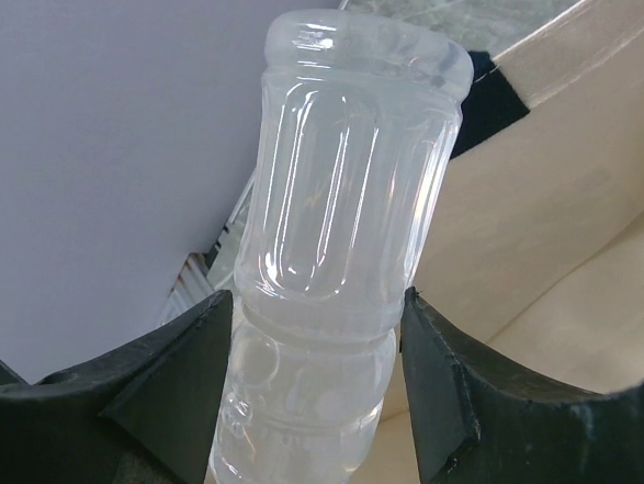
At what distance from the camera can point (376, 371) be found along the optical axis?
136 millimetres

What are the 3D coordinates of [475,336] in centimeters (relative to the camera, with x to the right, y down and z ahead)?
(12.9, 7.9, 35.7)

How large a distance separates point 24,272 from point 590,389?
63.5cm

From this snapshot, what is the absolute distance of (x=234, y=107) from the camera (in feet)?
1.91

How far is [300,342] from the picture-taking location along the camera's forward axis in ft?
0.41

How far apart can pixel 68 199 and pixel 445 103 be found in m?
0.53

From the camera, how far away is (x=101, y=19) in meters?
0.44

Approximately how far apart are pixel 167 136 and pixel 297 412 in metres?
0.50

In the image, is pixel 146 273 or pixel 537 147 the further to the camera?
pixel 146 273

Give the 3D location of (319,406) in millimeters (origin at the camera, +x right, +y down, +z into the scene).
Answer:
(-1, 51, 133)

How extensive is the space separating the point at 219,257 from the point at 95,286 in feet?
0.59

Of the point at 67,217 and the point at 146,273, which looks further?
the point at 146,273

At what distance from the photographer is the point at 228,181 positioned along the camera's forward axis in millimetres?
652

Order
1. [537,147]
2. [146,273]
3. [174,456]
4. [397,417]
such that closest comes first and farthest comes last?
1. [174,456]
2. [537,147]
3. [397,417]
4. [146,273]

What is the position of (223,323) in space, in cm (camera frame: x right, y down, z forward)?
(-3.0, 2.5, 13.1)

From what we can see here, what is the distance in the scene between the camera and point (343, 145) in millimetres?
115

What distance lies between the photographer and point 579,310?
336 mm

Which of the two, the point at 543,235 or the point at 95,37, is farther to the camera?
the point at 95,37

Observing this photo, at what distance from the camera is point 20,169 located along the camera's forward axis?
475mm

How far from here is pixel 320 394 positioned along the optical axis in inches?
5.19

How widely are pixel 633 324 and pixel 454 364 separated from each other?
0.31 m

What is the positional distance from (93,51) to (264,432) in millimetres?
461

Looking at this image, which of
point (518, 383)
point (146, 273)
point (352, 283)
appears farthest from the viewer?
point (146, 273)
